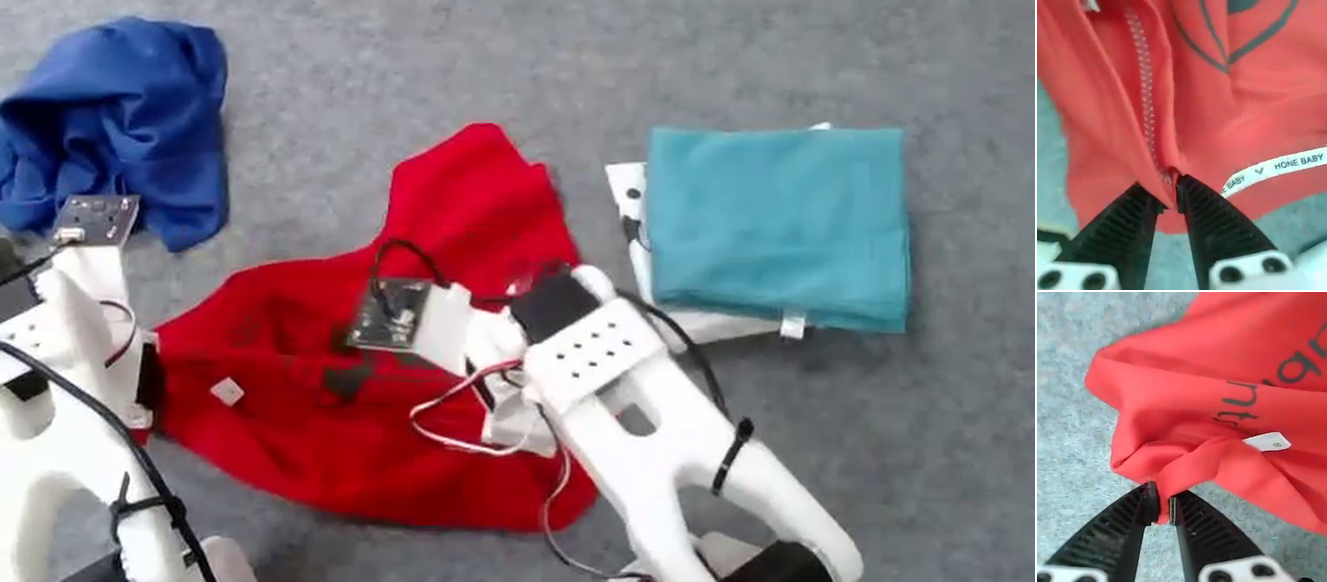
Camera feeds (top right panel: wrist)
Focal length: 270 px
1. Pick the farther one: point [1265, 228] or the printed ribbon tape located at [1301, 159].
Point [1265, 228]
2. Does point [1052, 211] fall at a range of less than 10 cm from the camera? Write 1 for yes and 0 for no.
0
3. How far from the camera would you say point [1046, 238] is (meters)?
0.186 m
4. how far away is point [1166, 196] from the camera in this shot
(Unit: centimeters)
12.3 cm
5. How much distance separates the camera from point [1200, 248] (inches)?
3.5 in
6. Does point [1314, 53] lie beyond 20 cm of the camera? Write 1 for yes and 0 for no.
0
